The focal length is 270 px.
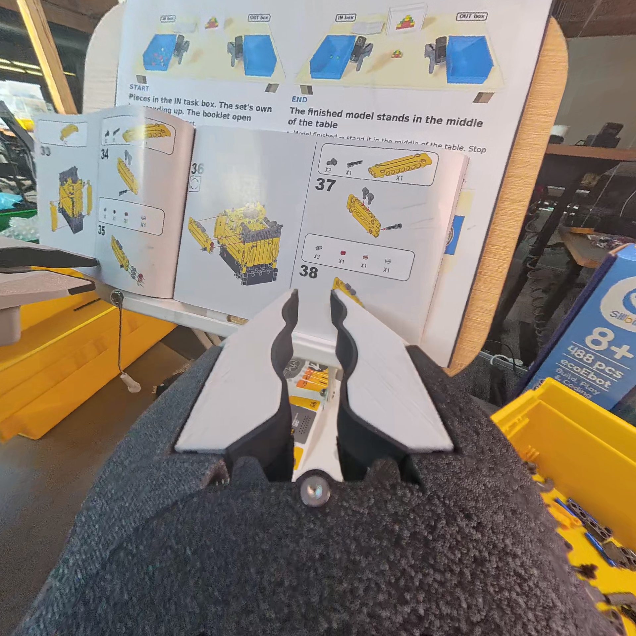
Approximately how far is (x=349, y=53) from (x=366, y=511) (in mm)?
233

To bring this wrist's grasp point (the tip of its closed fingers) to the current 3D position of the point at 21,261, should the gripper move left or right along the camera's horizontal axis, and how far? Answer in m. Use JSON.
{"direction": "left", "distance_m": 0.214}

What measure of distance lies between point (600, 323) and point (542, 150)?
0.175 metres

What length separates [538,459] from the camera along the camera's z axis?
0.281 metres

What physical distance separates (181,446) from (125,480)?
0.45 inches

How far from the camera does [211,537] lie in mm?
45

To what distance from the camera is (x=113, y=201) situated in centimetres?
19.1

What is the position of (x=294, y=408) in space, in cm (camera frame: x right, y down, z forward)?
(-2.8, 10.8, 31.8)

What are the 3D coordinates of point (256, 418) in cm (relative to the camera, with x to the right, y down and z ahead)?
(-1.6, 2.6, 6.9)

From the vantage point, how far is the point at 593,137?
107.2 cm

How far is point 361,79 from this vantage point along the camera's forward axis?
0.546ft

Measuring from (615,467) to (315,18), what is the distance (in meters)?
0.415

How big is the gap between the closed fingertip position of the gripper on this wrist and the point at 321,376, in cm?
24.2

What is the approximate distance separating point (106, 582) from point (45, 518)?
29.7 centimetres

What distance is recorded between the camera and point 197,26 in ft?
0.620

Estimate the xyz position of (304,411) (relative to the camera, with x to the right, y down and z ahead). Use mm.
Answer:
(-16, 111, 316)

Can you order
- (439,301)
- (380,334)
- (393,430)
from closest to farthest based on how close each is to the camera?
(393,430) → (380,334) → (439,301)

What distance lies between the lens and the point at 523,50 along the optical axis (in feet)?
0.479

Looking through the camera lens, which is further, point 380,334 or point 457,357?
point 457,357

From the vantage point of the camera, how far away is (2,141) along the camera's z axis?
9.235ft

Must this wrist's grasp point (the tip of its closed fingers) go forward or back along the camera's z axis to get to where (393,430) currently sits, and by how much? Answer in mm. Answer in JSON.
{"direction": "back", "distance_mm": 86}

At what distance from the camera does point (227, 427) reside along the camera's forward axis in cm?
6.7

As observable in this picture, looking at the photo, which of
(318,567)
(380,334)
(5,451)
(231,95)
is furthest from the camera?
(5,451)

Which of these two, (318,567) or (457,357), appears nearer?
(318,567)

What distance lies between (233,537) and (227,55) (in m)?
0.265

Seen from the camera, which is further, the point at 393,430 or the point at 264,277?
the point at 264,277

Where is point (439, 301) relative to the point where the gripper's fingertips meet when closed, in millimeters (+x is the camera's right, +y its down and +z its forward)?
(74, 4, 11)
